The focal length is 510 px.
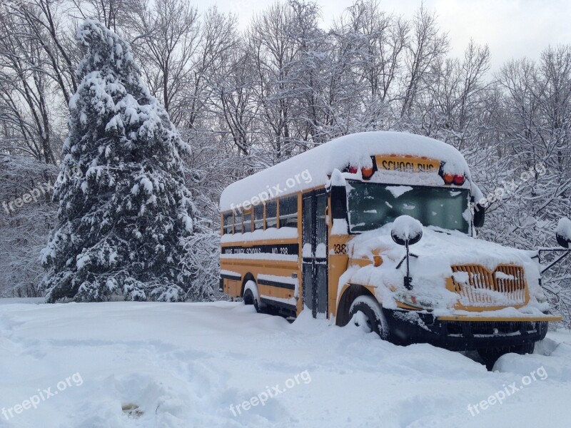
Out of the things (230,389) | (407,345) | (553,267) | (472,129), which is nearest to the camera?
(230,389)

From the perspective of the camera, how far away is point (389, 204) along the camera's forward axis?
6398mm

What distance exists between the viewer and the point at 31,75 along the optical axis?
2339 cm

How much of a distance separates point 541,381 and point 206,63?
22817 millimetres

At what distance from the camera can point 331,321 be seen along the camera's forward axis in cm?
641

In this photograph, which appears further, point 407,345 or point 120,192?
point 120,192

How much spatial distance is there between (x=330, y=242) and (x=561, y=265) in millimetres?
7373

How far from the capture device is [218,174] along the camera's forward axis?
21.4 m

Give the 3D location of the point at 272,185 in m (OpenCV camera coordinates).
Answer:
(-0.22, -0.49, 8.64)

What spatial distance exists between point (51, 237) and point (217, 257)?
18.1 feet

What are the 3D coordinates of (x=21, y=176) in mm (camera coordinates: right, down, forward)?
(-11294, -1600, 21688)

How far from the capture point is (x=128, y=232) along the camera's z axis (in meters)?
15.9

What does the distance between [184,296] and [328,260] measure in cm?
1092

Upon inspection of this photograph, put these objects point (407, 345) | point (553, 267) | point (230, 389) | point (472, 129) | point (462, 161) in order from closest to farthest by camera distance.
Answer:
point (230, 389), point (407, 345), point (462, 161), point (553, 267), point (472, 129)

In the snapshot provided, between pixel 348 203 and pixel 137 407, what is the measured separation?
139 inches

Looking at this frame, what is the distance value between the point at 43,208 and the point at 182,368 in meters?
19.4

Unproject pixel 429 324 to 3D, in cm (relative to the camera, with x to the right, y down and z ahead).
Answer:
(141, 109, 497)

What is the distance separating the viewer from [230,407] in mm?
3727

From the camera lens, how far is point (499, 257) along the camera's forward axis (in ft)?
17.2

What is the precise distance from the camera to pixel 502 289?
5207mm

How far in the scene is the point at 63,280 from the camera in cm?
1562

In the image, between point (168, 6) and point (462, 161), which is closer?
point (462, 161)
